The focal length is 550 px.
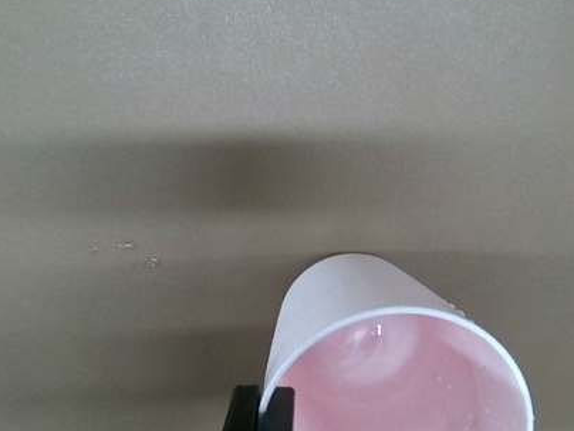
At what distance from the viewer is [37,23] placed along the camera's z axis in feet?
0.635

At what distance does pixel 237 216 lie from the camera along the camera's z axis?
0.212 metres

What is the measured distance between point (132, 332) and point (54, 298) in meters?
0.033

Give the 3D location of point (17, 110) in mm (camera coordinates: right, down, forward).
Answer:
(-97, -38, 200)

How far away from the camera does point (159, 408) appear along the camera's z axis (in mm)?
229

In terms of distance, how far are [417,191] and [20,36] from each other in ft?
0.508

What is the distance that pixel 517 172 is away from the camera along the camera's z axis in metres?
0.212

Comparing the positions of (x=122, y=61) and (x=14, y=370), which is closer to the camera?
(x=122, y=61)

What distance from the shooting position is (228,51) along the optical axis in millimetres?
198

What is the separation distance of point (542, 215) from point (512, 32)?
0.236 ft

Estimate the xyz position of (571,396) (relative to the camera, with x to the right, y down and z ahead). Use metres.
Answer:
(0.124, 0.078, 0.236)

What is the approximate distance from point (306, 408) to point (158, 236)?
0.084 m

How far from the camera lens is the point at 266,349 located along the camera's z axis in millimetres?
225

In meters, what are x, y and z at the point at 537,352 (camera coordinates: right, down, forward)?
(0.106, 0.058, 0.230)

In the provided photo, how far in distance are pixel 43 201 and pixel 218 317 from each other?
0.080 meters

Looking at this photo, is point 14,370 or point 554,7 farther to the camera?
point 14,370

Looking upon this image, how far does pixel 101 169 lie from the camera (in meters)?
0.206

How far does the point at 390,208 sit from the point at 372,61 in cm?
5.6

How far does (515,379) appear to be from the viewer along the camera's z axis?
15.2 centimetres

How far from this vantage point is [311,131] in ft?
0.674
